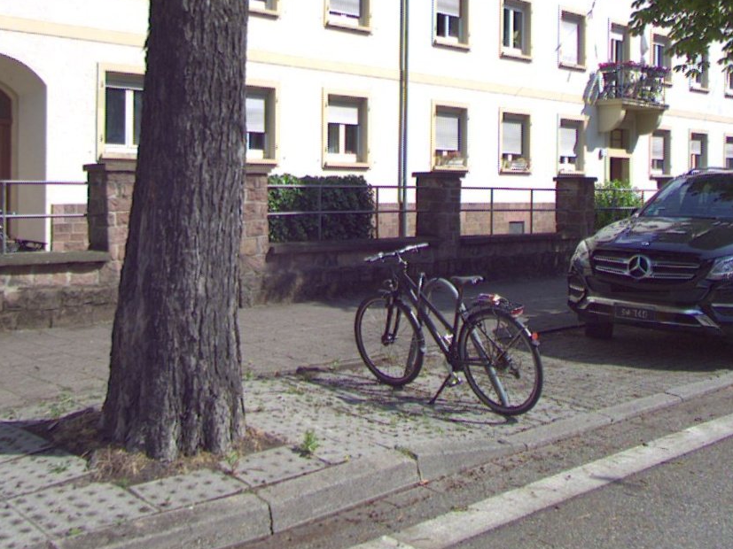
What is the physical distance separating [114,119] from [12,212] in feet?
34.2

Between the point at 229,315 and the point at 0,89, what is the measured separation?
25.8ft

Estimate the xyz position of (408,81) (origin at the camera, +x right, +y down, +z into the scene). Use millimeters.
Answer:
(973, -4380, 20598)

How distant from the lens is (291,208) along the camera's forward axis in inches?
448

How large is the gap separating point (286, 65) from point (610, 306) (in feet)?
37.1

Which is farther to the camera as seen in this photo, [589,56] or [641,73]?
[641,73]

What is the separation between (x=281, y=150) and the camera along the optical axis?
59.6 ft

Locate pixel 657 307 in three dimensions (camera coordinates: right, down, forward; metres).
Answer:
(2.58, 0.27, 8.23)

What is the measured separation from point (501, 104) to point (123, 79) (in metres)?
11.2

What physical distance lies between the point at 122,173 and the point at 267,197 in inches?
215

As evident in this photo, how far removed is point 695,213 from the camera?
30.2 feet

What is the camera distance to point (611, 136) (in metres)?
27.3

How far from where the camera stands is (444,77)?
21.7m

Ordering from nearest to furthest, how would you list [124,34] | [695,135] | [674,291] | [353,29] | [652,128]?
[674,291] → [124,34] → [353,29] → [652,128] → [695,135]

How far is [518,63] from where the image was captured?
23.7 metres

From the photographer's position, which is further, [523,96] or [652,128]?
[652,128]

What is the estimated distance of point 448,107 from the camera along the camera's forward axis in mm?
22099

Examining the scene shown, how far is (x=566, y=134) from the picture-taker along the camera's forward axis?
25.9m

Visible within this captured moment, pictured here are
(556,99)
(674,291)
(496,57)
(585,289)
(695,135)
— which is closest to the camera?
(674,291)

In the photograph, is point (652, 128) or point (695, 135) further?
point (695, 135)

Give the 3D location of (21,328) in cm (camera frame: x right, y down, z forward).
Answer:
(-329, 50, 823)

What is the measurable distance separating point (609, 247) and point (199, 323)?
4031 mm

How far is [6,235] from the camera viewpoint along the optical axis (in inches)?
333
